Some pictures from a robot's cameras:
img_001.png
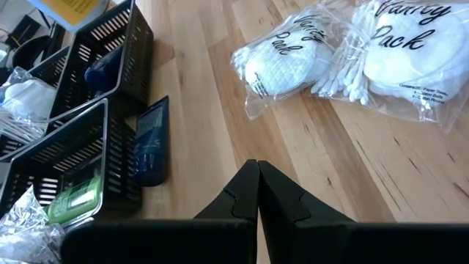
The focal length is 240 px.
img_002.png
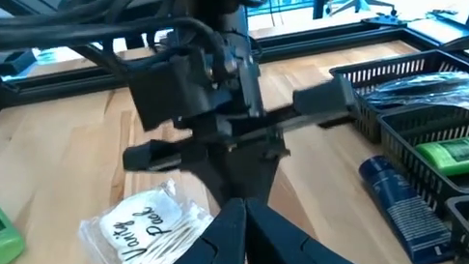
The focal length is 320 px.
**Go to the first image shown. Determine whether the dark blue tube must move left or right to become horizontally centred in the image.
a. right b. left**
a

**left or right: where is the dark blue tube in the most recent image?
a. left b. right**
b

